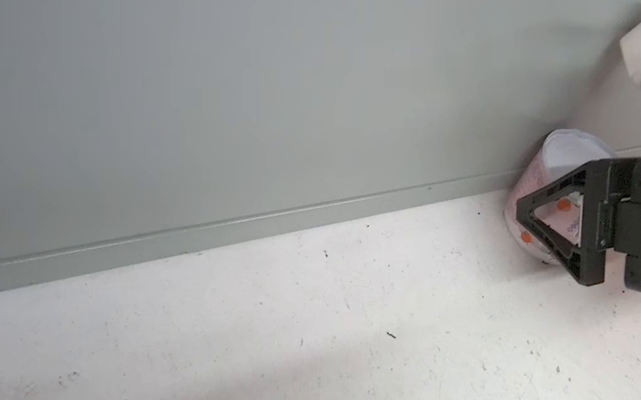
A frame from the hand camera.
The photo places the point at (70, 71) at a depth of 18 centimeters.
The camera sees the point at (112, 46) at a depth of 17 centimeters.
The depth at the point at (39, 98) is 18 centimeters.
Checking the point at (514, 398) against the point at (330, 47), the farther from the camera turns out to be the point at (514, 398).
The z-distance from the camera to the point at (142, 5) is 17 centimeters.
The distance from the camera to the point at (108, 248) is 25 centimeters.
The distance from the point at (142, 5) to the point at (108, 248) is 13 centimeters.
